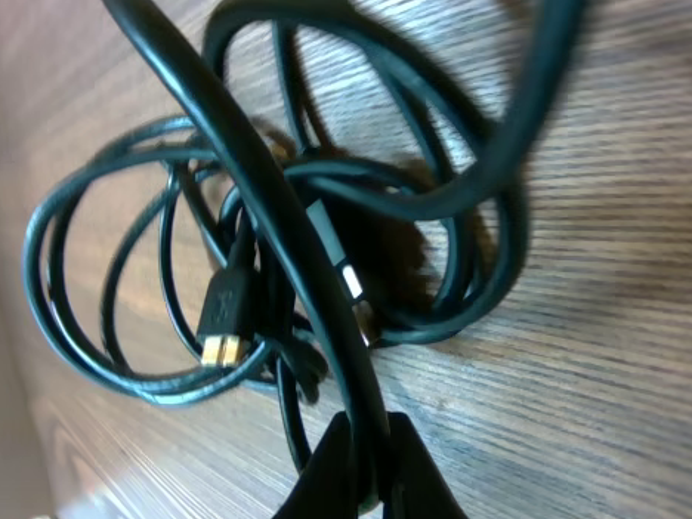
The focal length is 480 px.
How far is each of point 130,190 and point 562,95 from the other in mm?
245

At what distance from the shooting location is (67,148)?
1.133 feet

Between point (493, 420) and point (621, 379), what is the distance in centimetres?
3.9

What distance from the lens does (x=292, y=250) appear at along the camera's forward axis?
0.225 feet

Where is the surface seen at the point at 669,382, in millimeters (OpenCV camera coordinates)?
(68, 26, 96)

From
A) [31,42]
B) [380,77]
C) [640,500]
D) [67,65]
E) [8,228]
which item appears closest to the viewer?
[640,500]

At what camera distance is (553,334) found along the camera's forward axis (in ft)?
0.369

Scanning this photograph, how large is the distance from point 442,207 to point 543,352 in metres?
0.044

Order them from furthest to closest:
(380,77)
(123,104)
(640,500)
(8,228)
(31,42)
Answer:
(8,228) → (31,42) → (123,104) → (380,77) → (640,500)

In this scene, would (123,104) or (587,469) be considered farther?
(123,104)

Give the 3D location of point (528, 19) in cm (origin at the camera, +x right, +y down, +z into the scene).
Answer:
(4.0, -5.2, 10.2)

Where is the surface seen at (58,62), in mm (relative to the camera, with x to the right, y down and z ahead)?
(-187, -129, 322)

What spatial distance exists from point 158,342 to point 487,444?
0.221m

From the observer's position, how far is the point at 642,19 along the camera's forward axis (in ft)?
0.284

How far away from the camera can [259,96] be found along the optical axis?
0.176 m

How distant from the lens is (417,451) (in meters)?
0.073

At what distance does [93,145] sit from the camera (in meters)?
0.307

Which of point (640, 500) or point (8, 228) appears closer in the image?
point (640, 500)

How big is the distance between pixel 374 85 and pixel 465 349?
79 millimetres

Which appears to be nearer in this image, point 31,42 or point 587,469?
point 587,469

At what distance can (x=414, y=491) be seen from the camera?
62 mm

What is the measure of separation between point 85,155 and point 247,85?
19.5 cm

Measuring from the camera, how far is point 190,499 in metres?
0.318
